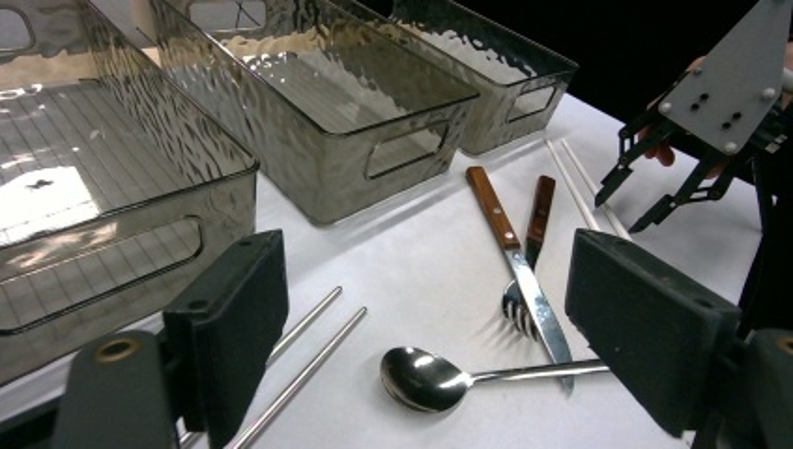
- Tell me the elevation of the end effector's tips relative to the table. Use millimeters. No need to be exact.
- 124 mm
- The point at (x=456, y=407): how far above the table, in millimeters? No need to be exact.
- 0 mm
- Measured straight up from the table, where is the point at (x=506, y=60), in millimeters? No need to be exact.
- 44 mm
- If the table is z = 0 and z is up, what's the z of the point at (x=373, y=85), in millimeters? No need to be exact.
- 27 mm
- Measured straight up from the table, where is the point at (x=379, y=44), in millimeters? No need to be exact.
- 66 mm
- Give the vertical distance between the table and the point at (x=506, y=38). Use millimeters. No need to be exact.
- 65 mm
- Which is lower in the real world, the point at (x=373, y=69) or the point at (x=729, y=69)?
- the point at (x=373, y=69)
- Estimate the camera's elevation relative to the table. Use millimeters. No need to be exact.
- 204 mm
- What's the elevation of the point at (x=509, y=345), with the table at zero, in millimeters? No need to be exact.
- 0 mm
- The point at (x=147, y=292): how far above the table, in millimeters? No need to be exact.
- 23 mm
